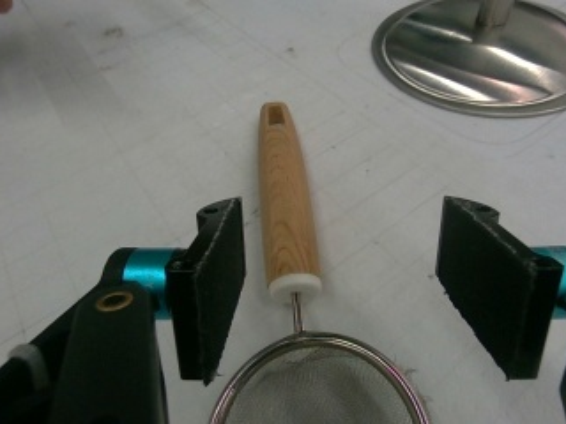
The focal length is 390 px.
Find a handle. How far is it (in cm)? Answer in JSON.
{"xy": [290, 246], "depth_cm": 15.1}
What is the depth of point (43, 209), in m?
0.202
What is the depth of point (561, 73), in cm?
22.9
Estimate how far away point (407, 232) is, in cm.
17.5
